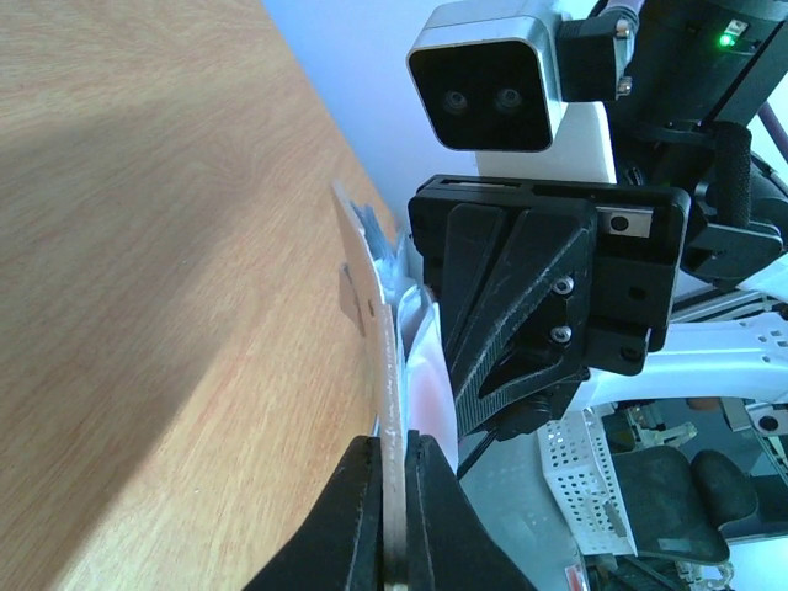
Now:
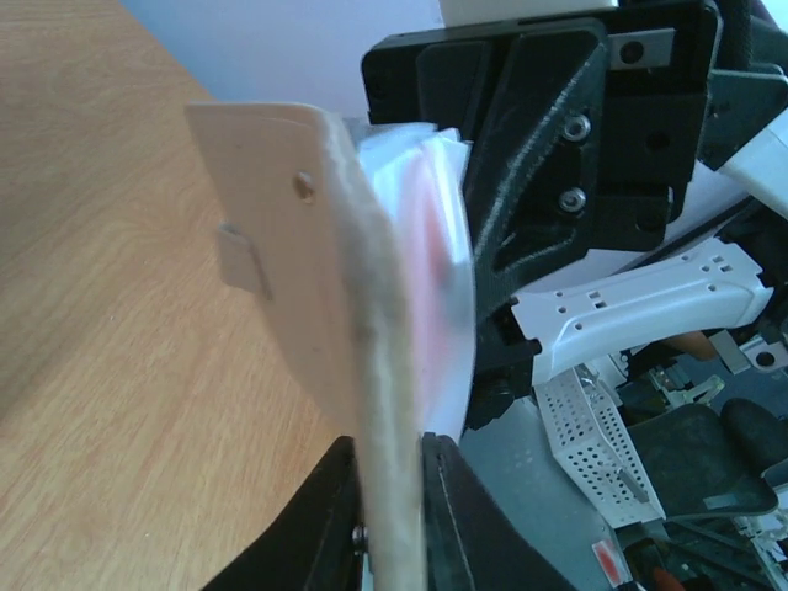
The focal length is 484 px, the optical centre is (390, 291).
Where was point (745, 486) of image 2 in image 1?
[701, 535]
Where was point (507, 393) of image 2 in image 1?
[545, 411]
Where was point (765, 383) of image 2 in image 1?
[734, 439]
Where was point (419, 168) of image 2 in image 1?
moved
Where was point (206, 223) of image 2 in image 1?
[274, 180]
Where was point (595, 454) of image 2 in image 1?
[584, 482]
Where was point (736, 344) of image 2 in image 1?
[743, 403]
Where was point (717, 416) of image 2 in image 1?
[687, 463]
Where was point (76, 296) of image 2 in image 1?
[155, 233]
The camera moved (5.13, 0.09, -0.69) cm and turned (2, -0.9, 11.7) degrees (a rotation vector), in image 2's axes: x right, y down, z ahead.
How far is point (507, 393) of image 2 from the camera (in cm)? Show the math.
Same point in image 1: (545, 411)
Lens distortion: small
With the camera's turn undone = (545, 411) rotated by (-2, 0.9, -11.7) degrees = (578, 394)
Shift in x = 578 - 507 = 71 px
Pixels from centre = 578 - 390 = 188 px
Depth = (focal length * move right - pixels from centre * move ahead) / shift = (484 * 5.13 - 188 * (-0.69)) / 71 = (2482.92 - (-129.72)) / 71 = 2612.64 / 71 = 36.8 cm
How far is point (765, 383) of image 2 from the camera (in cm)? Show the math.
Same point in image 1: (734, 439)
Lens distortion: small
With the camera's turn undone = (734, 439) rotated by (-2, 0.9, -11.7) degrees = (774, 384)
Shift in x = 774 - 765 = 9 px, too small to triangulate
Estimated depth ~ 302.3 cm
